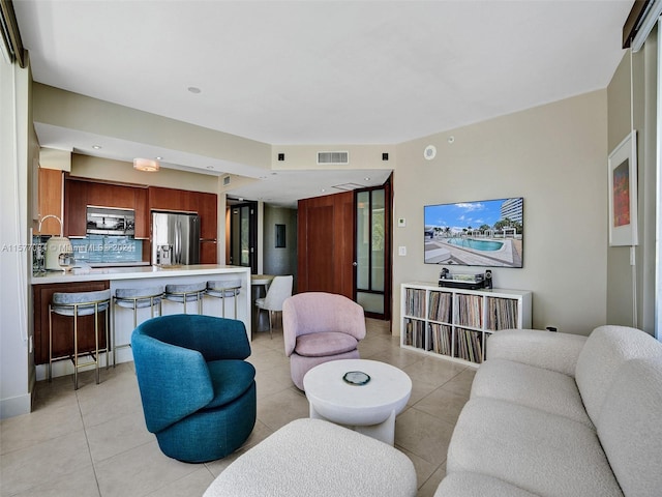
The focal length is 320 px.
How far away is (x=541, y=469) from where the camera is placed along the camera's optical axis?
3.80ft

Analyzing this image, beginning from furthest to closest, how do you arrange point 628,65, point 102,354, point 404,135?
point 404,135 > point 102,354 > point 628,65

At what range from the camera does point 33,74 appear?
2.72m

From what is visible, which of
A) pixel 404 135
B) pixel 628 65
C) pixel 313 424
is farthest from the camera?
pixel 404 135

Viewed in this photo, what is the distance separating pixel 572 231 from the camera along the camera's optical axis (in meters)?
3.04

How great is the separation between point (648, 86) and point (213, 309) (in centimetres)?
445

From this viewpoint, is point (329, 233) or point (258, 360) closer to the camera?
point (258, 360)

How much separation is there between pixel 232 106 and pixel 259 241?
457 cm

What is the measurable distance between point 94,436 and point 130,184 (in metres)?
4.73

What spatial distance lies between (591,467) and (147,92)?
3.98 metres

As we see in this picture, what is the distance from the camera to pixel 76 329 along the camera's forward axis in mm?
2871

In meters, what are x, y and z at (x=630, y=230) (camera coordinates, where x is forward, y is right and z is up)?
(2.18, 2.04, 0.12)

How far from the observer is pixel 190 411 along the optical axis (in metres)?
1.70

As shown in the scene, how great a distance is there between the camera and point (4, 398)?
232 cm

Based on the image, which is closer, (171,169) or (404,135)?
(404,135)

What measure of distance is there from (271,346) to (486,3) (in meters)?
3.86

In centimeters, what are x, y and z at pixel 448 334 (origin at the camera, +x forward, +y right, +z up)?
(358, 132, -97)

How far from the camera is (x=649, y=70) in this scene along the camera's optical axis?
190 cm

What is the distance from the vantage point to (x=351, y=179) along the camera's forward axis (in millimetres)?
5094

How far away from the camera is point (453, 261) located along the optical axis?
382cm

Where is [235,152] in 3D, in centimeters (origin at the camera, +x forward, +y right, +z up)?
(420, -126, 126)

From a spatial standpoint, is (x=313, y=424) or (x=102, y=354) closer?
(x=313, y=424)

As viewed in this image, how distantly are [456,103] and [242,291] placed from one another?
341 centimetres
